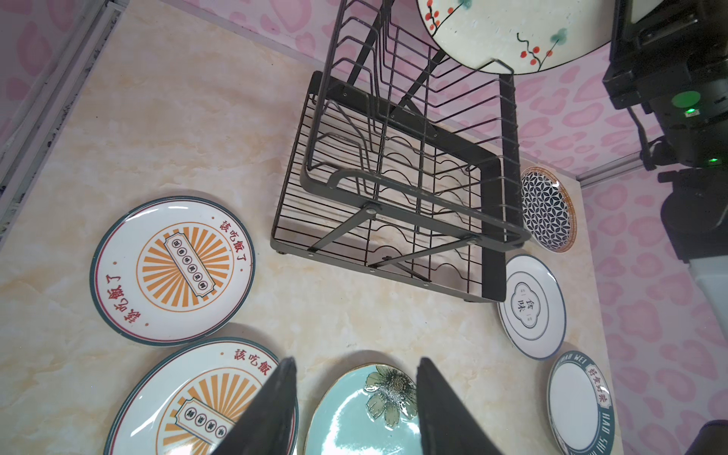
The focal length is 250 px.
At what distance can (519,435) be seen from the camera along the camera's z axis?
1.544 feet

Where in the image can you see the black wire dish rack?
(394, 177)

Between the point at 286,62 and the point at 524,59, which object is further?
the point at 286,62

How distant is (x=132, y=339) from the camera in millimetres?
294

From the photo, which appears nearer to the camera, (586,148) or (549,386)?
(549,386)

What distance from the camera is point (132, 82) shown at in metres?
0.376

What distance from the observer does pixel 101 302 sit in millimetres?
293

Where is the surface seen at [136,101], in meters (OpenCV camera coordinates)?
(-0.321, -0.173, 0.372)

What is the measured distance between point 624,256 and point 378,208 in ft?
2.778

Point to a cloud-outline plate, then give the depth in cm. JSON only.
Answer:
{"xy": [532, 307], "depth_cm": 55.2}

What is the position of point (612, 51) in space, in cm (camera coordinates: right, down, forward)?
(22.5, -14.3, 22.1)

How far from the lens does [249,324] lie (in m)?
0.357

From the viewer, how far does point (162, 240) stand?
338 mm

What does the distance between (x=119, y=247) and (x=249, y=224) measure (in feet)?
0.502

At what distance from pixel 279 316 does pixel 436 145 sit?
16.86 inches

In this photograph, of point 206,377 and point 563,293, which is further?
point 563,293

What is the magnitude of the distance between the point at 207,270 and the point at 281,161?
195 millimetres

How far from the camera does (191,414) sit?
31.0 centimetres

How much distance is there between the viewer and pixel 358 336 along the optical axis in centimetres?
40.8
